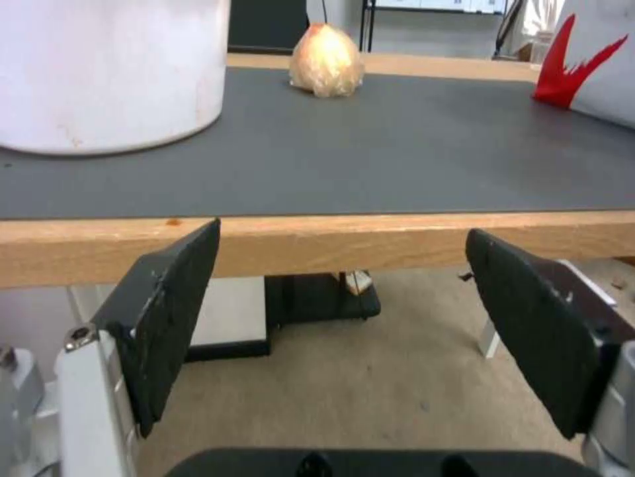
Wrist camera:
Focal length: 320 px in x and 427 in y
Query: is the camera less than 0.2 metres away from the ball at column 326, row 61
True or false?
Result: False.
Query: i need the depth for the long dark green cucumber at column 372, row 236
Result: I don't see a long dark green cucumber.
